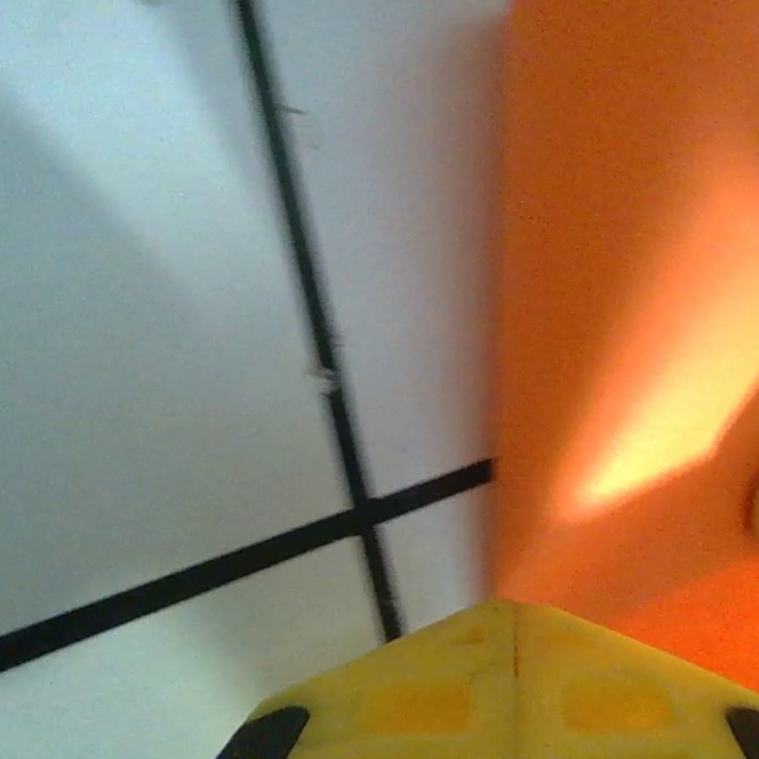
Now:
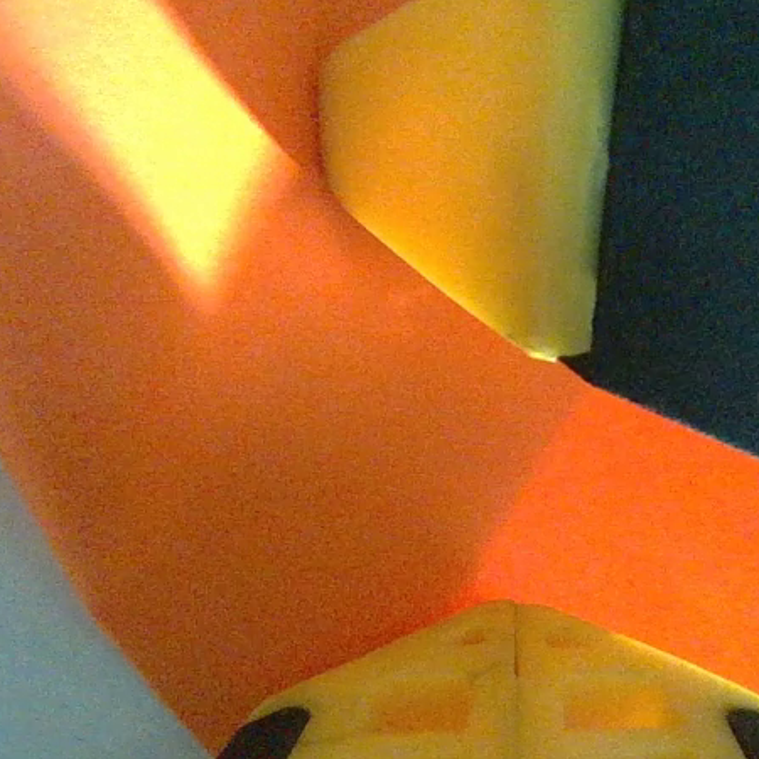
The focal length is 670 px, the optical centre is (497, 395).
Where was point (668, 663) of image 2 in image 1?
on the gripper
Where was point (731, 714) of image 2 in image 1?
on the gripper
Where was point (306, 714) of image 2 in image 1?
on the gripper
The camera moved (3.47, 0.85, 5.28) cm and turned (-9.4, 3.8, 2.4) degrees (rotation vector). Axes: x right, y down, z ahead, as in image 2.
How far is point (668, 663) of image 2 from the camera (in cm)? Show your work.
In image 1: it moves with the camera, so can't triangulate
Depth ≈ 7.3 cm
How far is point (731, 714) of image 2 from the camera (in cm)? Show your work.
In image 1: it moves with the camera, so can't triangulate
Depth ≈ 6.3 cm
